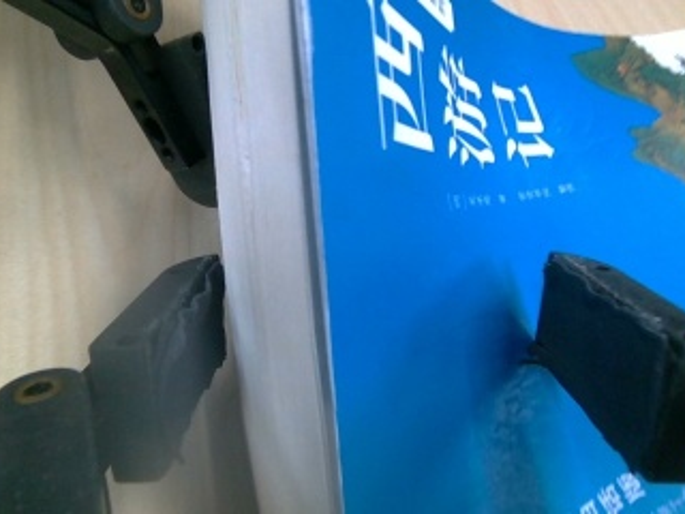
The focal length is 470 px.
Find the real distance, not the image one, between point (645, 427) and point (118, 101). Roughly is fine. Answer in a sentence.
The vector from point (645, 427) to point (118, 101) has a length of 153mm.
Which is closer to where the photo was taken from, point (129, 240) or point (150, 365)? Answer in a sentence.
The nearer to the camera, of point (129, 240) and point (150, 365), is point (150, 365).
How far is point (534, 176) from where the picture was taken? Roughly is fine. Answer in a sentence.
From the lens, point (534, 176) is about 152mm away.
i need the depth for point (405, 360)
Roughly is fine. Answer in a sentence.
From the look of it, point (405, 360) is 85mm from the camera.
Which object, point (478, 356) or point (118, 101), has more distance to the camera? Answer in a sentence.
Of the two, point (478, 356) and point (118, 101), the farther is point (118, 101).
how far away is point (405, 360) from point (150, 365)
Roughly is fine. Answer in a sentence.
The vector from point (150, 365) to point (405, 360) has a length of 44mm.
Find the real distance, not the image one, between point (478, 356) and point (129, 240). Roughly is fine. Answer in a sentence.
The segment joining point (478, 356) and point (129, 240) has a length of 91mm.
